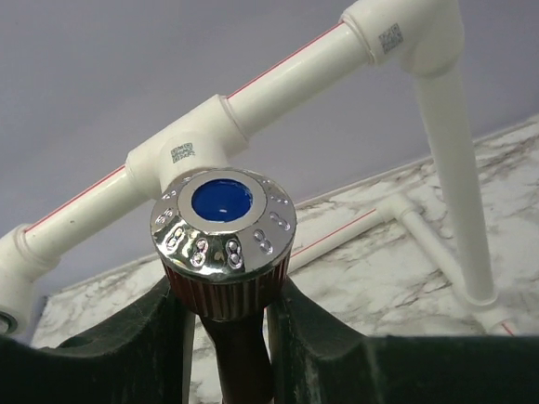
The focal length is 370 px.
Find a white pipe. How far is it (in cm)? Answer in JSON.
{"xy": [335, 53], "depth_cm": 17.4}
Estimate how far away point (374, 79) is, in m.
0.508
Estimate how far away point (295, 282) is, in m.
0.579
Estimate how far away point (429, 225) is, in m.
0.521
